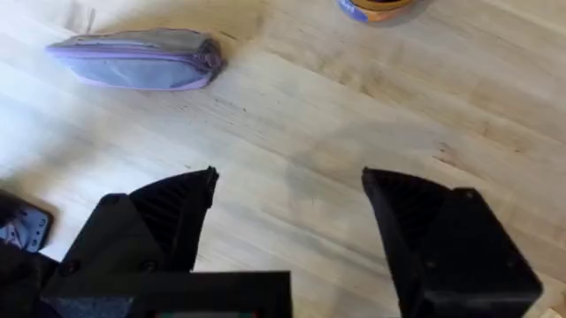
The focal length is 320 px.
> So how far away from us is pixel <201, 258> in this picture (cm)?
52 centimeters
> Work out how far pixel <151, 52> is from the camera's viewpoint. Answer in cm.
41 centimeters
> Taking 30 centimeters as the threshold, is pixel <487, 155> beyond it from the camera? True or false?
true
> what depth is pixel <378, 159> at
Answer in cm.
48 centimeters
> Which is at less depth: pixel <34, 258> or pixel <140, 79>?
pixel <140, 79>
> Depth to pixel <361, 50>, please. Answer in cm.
48 centimeters
